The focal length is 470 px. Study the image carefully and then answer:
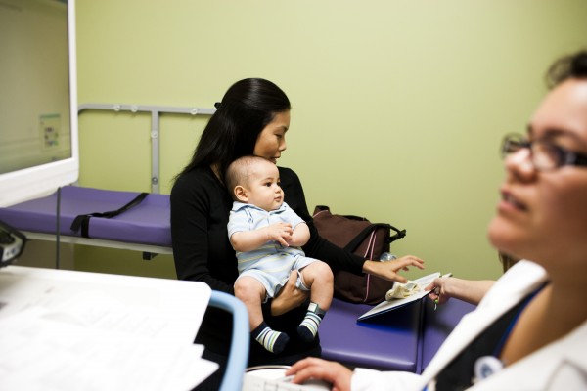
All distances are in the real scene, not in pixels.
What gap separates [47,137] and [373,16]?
66.0 inches

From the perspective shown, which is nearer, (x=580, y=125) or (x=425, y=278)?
(x=580, y=125)

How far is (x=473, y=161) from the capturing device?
2.25m

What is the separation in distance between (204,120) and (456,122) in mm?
1231

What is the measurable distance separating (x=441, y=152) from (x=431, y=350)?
103 centimetres

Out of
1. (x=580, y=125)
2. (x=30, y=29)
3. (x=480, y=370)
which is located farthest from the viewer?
(x=30, y=29)

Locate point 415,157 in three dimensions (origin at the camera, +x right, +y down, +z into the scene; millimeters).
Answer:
(585, -181, 2273)

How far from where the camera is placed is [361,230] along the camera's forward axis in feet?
6.40

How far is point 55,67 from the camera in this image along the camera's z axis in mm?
963

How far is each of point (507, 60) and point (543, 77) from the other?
1.63 metres

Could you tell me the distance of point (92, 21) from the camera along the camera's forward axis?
2418 millimetres

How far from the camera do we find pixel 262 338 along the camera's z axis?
130 centimetres

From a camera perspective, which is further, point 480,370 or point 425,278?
point 425,278

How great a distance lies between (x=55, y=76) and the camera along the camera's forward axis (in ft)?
3.18

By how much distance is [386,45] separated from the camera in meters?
2.21

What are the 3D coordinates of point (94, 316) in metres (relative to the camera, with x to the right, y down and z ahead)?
(-0.31, 0.19, 0.73)

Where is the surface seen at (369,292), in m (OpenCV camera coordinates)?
(0.30, 0.38, 1.87)

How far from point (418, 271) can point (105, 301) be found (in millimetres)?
1880

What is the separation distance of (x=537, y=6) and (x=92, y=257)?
254cm

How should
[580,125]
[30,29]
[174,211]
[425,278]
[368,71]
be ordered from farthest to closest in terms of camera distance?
[368,71] > [425,278] > [174,211] > [30,29] > [580,125]

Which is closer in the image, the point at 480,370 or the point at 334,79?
the point at 480,370

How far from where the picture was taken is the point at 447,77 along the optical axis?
2.20m

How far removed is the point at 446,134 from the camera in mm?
2242
